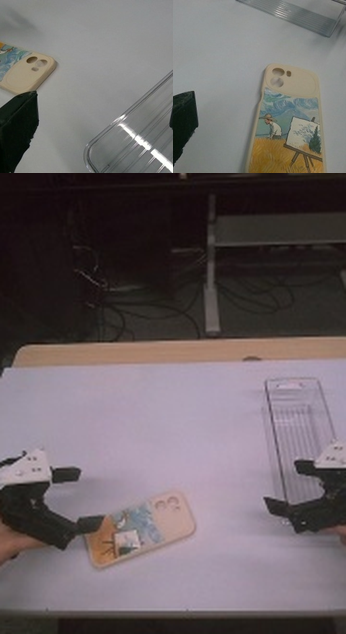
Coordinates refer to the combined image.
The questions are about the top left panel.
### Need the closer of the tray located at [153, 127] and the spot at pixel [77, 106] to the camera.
tray located at [153, 127]

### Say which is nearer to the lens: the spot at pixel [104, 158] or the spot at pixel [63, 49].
spot at pixel [104, 158]

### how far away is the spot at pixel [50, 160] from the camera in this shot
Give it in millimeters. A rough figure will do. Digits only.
162

